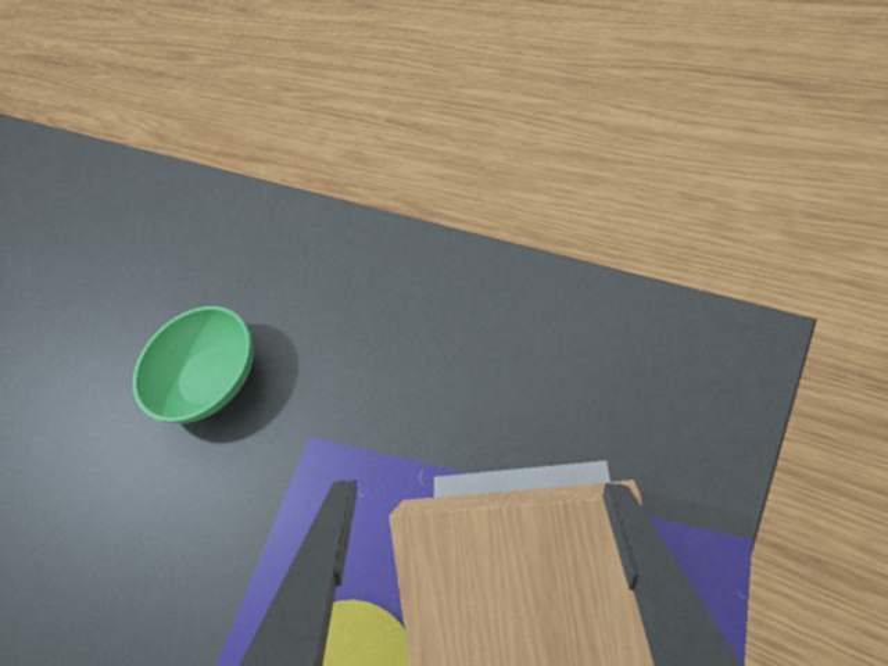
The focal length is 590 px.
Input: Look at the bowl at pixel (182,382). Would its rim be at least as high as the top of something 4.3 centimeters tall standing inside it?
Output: No
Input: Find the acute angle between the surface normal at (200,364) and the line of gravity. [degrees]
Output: 0
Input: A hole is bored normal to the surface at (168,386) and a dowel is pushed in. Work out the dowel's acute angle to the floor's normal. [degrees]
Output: 30
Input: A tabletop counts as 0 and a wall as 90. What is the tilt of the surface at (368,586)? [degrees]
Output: 0
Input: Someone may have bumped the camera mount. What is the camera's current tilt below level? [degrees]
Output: 57
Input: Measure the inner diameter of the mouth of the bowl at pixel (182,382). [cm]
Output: 9.9
